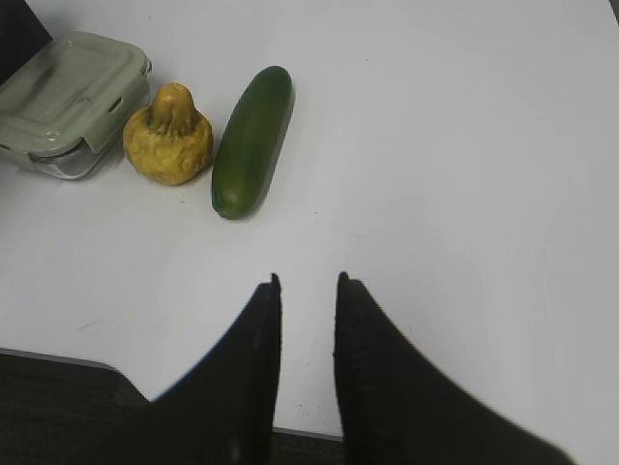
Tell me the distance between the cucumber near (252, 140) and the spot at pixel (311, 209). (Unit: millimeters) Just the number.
78
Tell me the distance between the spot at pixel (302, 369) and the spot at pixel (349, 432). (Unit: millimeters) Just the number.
246
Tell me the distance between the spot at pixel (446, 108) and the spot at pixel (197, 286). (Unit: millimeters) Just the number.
302
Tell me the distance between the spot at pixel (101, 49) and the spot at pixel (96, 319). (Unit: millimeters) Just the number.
247
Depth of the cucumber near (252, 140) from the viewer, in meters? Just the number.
0.406
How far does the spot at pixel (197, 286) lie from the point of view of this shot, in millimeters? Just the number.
374
